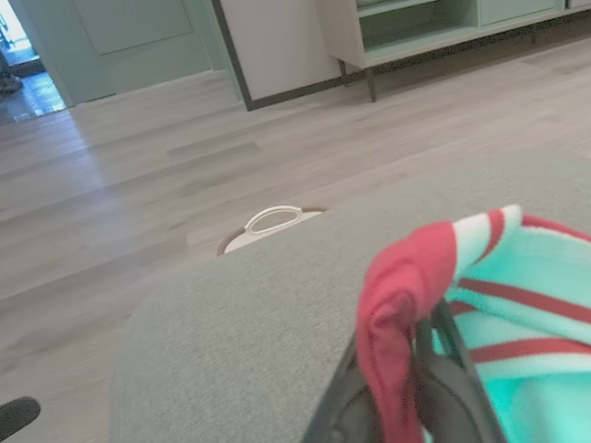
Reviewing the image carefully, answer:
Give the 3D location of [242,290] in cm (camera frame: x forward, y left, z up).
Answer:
(39.5, 4.3, -5.9)

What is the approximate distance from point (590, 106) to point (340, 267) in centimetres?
144.2

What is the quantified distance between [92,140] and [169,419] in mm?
2272

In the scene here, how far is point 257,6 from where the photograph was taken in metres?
1.989

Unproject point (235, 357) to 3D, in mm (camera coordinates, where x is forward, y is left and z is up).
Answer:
(326, 42, -96)

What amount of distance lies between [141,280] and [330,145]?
0.771m

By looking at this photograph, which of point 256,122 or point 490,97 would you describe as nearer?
point 490,97

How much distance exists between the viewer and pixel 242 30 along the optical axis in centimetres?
202.0

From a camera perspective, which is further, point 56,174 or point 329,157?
point 56,174

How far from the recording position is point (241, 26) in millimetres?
2015

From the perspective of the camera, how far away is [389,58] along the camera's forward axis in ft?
5.900

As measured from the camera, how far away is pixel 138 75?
120.68 inches

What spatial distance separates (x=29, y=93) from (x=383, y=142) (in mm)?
3305

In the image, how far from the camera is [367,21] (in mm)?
2049

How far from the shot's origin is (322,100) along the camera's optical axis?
6.794ft

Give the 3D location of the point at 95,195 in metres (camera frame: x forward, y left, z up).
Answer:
(1.746, 0.670, 0.084)

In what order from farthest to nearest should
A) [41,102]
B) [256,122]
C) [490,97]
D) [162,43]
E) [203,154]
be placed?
[41,102], [162,43], [256,122], [203,154], [490,97]

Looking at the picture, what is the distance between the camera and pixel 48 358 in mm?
1007

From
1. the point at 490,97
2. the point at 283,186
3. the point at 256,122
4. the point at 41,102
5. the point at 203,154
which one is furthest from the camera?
the point at 41,102

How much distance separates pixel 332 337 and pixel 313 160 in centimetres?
126.0

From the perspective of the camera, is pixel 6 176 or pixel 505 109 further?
pixel 6 176

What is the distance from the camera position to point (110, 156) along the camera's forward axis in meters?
2.073

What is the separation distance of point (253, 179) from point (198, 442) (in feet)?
4.155
